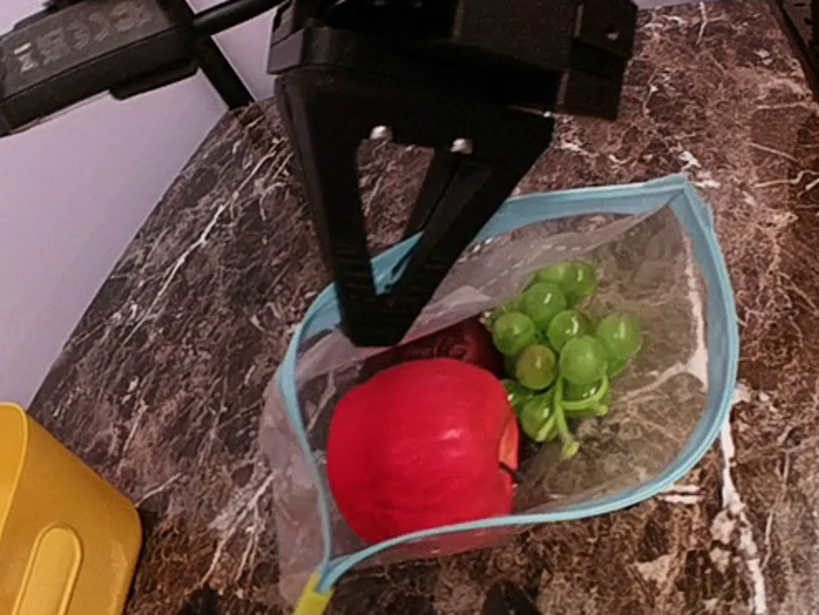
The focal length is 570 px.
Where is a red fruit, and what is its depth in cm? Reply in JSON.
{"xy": [424, 432], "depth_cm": 17.7}
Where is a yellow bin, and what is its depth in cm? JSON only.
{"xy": [2, 552], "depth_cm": 23.1}
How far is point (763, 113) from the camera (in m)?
0.312
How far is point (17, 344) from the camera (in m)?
0.559
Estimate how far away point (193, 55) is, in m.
0.116
